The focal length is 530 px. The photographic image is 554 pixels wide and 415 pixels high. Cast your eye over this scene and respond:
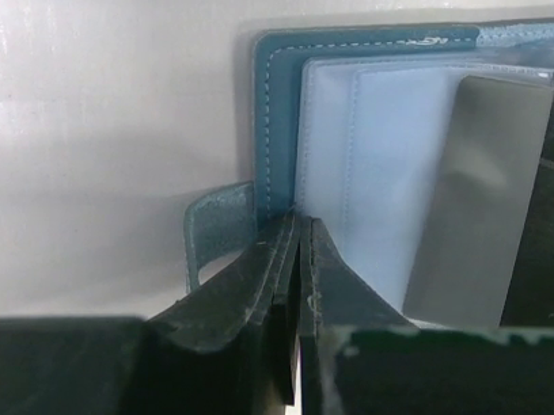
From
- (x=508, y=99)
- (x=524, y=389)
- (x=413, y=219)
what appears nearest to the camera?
(x=524, y=389)

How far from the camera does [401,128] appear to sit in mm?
141

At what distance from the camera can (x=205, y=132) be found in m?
0.131

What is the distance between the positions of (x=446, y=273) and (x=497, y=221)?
0.025m

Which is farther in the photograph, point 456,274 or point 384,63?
point 456,274

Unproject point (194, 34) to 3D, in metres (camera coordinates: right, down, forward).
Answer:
(-0.018, -0.039, 0.117)

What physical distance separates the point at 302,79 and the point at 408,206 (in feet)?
0.178

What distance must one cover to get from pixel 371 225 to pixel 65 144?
8.5cm

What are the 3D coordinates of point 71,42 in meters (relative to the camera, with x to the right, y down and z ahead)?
(-0.043, -0.035, 0.111)

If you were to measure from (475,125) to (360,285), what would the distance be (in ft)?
0.234

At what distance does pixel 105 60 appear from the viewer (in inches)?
4.54

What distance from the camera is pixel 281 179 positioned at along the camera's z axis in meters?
0.140

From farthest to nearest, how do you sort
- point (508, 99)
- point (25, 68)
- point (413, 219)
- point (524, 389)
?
1. point (413, 219)
2. point (508, 99)
3. point (25, 68)
4. point (524, 389)

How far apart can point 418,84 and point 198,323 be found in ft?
0.295

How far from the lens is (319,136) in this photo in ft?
0.444

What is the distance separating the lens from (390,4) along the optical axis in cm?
12.6

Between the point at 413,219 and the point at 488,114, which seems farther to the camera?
the point at 413,219

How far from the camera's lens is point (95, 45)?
11.3cm

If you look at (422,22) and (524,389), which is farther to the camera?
(422,22)

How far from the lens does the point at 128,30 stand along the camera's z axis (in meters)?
0.113

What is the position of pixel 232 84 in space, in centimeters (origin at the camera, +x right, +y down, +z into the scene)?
(-1.0, -2.9, 12.6)

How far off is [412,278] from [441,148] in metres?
0.047

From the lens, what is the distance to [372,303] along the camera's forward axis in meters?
0.085
